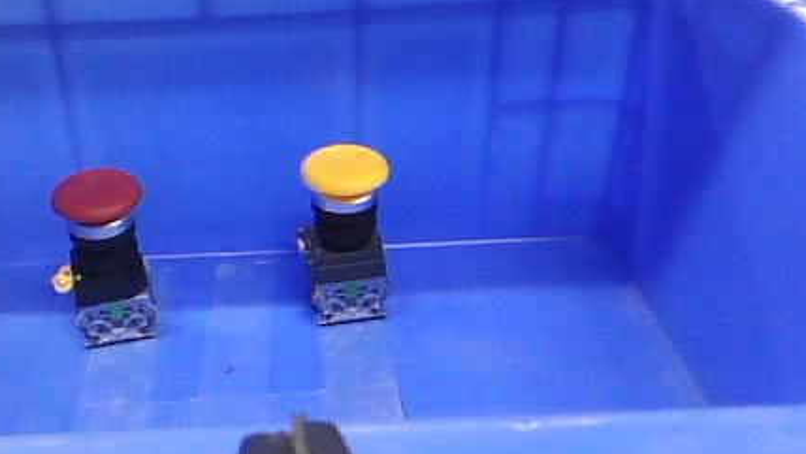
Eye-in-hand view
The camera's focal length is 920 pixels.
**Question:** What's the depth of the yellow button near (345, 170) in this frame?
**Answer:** 38.8 centimeters from the camera.

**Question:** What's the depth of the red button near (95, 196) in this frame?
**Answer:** 38.2 centimeters from the camera.

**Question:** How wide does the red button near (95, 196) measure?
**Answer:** Maybe 3.7 centimeters.

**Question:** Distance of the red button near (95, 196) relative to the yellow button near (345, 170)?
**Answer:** Looks like 10.5 centimeters.

